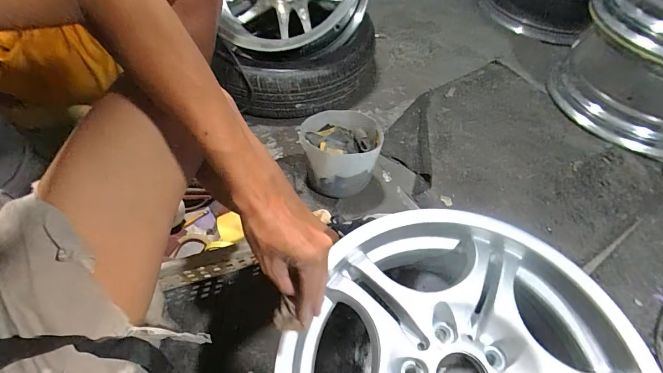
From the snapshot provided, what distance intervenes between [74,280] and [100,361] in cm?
8.6

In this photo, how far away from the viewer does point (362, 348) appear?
23.80 inches

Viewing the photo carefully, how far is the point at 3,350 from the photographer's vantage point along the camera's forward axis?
28.2 cm

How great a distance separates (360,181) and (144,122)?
1.581 ft

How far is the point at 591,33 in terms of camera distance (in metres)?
0.930

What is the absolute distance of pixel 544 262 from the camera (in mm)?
508

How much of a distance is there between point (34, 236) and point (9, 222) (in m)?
0.033

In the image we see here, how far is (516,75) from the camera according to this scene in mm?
1058

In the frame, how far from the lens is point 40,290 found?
32.0 cm

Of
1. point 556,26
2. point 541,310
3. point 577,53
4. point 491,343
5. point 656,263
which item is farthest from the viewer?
point 556,26

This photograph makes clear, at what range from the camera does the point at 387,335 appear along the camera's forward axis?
1.481 ft

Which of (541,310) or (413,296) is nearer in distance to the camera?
(413,296)

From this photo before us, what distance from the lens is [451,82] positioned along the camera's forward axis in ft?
3.466

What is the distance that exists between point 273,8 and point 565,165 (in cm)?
91.5

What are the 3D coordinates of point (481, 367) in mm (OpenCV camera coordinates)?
(192, 231, 438)

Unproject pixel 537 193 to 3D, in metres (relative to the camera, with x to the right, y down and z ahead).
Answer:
(0.482, 0.018, 0.801)

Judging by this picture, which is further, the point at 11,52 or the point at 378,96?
the point at 378,96

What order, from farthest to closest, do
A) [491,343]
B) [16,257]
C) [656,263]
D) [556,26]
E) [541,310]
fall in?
[556,26] → [656,263] → [541,310] → [491,343] → [16,257]

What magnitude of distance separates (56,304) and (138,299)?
73mm

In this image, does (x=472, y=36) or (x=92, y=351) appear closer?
(x=92, y=351)

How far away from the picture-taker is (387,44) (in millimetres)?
1206

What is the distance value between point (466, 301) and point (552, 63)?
1.001 m

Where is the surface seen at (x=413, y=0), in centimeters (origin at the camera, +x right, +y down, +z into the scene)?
(33.2, -75.6, 138.8)
